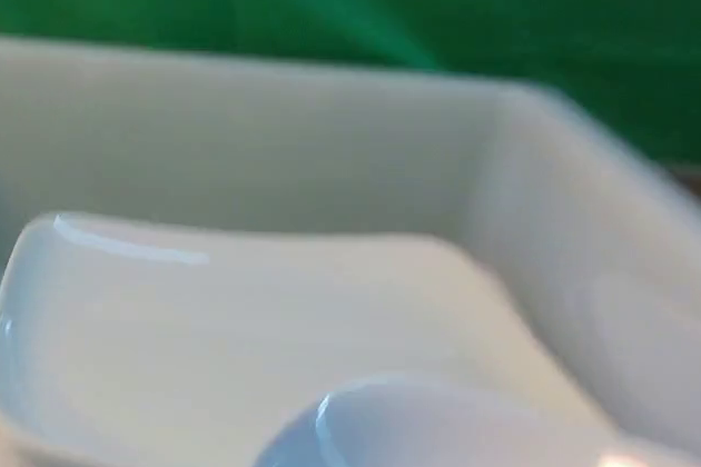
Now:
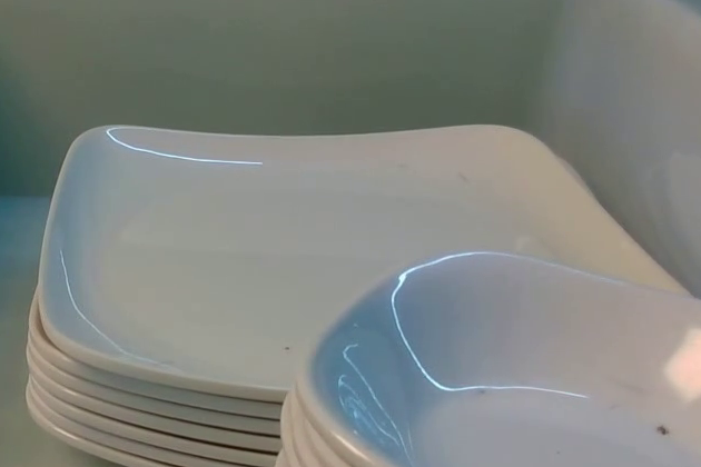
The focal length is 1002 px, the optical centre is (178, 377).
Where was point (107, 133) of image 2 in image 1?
[58, 223]
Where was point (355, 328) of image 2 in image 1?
[292, 440]
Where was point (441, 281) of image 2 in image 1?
[367, 407]
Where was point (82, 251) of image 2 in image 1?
[35, 337]
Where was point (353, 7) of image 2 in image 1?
[302, 117]
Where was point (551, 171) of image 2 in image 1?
[477, 286]
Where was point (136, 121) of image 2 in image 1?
[91, 206]
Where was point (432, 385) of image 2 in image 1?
out of view
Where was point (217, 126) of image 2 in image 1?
[168, 216]
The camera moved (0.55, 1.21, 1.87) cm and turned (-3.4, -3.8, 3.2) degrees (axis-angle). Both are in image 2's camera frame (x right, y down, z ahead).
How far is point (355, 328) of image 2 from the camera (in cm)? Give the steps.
Match in image 1: (292, 440)
Lens distortion: small
With the camera's turn undone = (292, 440) rotated by (3.4, 3.8, -3.2) degrees = (361, 372)
Shift in y = 372 − 328 = 44 px
Pixels from centre = 372 − 377 = -5 px
Depth = (focal length × move down − pixels from centre × move ahead) ÷ shift = (1002 × 1.21 − (-5) × 1.87) ÷ 44 = (1212.42 − (-9.35)) ÷ 44 = 1221.77 ÷ 44 = 27.8 cm
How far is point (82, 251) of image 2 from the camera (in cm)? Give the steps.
Match in image 1: (35, 337)
Lens distortion: small
With the camera's turn undone = (35, 337) rotated by (3.4, 3.8, -3.2) degrees = (98, 284)
Shift in y = 284 − 251 = 33 px
Pixels from centre = 284 − 377 = -93 px
Depth = (focal length × move down − pixels from centre × move ahead) ÷ shift = (1002 × 1.21 − (-93) × 1.87) ÷ 33 = (1212.42 − (-173.91)) ÷ 33 = 1386.33 ÷ 33 = 42.0 cm
